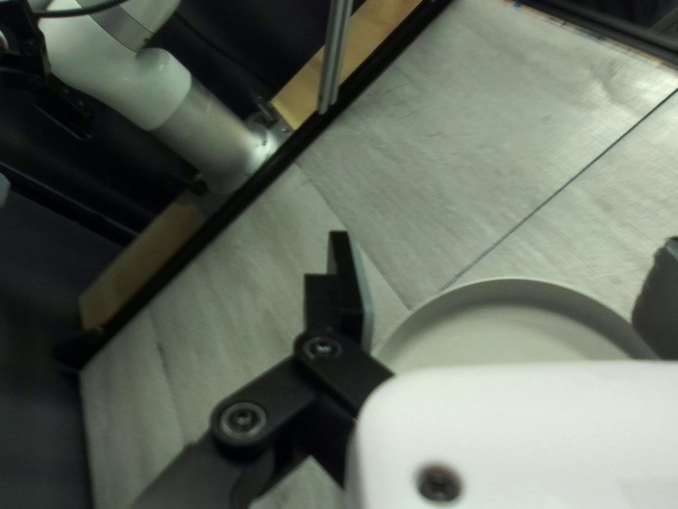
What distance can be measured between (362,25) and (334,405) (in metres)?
0.75

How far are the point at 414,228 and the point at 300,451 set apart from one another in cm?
45.4

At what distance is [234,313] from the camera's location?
635 millimetres

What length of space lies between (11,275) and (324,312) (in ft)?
2.87

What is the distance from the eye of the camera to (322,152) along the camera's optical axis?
2.215 ft

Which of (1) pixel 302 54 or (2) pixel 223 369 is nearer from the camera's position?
(2) pixel 223 369

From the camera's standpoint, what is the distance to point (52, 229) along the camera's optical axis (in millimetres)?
963

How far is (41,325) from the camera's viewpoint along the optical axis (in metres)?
0.80

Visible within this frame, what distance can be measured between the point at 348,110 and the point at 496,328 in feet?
1.20

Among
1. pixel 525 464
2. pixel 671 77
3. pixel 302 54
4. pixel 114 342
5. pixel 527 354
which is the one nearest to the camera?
pixel 525 464

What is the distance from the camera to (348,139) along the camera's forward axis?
66.0 cm

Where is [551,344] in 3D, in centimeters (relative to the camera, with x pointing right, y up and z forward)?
(16.9, -7.2, 42.3)

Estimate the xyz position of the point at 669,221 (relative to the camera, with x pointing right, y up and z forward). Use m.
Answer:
(0.256, 0.026, 0.420)

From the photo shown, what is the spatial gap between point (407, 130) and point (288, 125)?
20.3 cm

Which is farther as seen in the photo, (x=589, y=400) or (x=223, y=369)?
(x=223, y=369)

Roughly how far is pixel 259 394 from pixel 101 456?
67.5 cm

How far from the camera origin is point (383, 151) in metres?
0.62

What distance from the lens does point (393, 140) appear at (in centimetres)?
61.6

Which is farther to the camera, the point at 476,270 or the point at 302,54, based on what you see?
the point at 302,54

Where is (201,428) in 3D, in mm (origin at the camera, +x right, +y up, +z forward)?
(-161, -204, 582)

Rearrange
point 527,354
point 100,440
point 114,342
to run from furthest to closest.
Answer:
point 114,342 > point 100,440 > point 527,354

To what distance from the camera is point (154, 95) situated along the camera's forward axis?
1.954ft

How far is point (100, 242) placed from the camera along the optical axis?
1.06 m
